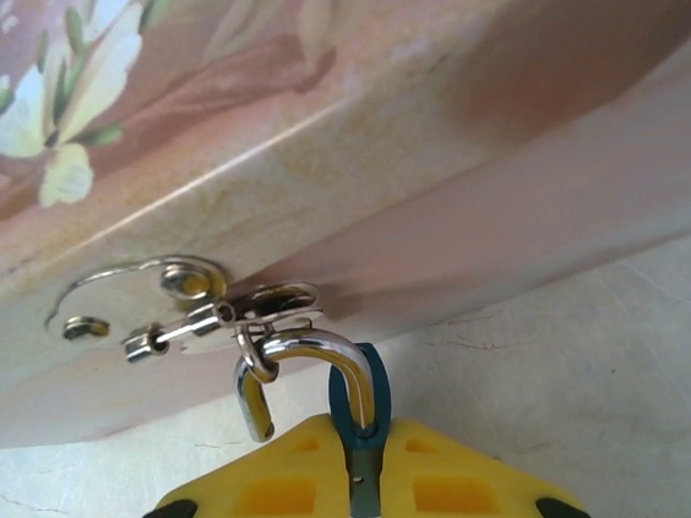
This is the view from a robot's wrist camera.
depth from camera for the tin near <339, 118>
3.8 cm
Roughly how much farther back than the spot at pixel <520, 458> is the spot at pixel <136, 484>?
4.6 cm
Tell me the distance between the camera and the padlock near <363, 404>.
8.2 cm
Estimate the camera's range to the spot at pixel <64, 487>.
16.0 cm
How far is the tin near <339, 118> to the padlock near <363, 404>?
5.7 cm
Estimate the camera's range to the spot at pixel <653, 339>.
9.5 cm
